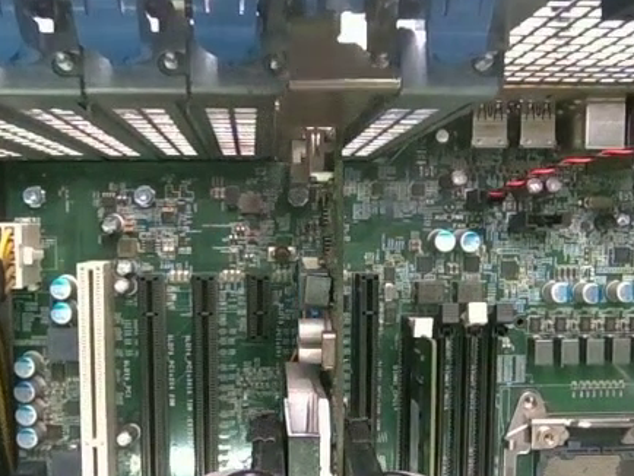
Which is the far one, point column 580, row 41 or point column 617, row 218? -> Point column 617, row 218.
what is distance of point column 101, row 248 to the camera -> About 0.213 m.
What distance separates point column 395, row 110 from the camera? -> About 0.132 m.
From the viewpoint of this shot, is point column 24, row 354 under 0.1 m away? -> Nope.
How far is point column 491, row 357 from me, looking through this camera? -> About 0.226 m.
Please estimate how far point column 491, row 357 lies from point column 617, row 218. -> About 0.070 m.
